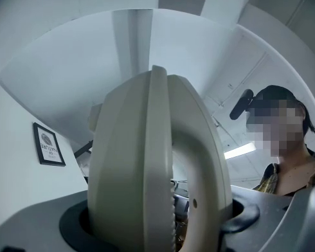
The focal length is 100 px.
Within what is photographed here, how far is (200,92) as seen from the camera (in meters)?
1.678

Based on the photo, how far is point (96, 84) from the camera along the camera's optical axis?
0.634 metres

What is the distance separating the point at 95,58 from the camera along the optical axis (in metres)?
0.497

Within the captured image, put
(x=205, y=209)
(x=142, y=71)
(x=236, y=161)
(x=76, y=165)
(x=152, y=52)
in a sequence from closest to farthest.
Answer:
(x=205, y=209), (x=76, y=165), (x=152, y=52), (x=142, y=71), (x=236, y=161)

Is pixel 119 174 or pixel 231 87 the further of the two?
pixel 231 87

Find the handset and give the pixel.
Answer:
[146, 188]

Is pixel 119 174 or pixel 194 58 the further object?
pixel 194 58

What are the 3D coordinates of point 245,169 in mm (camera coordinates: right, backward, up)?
(2452, -1927, -1150)

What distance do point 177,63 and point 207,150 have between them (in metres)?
0.920

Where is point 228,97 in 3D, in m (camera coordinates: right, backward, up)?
(1.336, -1.575, 0.585)

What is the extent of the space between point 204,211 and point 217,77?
2.112 meters

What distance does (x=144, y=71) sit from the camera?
70.1cm

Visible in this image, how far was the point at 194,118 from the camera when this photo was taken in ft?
0.255

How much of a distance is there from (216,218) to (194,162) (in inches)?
1.97

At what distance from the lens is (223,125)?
192.8 cm

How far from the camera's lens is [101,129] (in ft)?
0.245

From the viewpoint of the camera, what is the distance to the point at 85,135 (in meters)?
0.877

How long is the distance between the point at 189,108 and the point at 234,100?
6.755 ft
